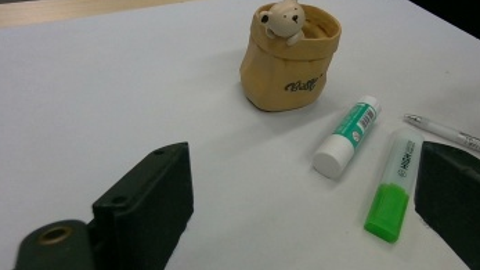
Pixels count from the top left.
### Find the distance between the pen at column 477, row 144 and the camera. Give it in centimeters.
29.6 centimeters from the camera.

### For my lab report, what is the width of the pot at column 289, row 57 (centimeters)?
It measures about 7.5 centimeters.

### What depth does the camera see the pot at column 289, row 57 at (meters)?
It's 0.245 meters away.

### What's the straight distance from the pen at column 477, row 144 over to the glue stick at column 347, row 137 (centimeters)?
About 14.8 centimeters.

